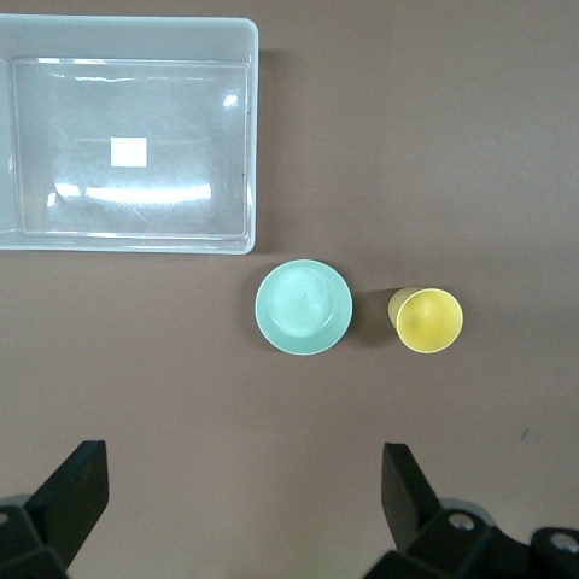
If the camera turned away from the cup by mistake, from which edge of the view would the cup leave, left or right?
Right

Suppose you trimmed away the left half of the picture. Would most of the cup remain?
Yes

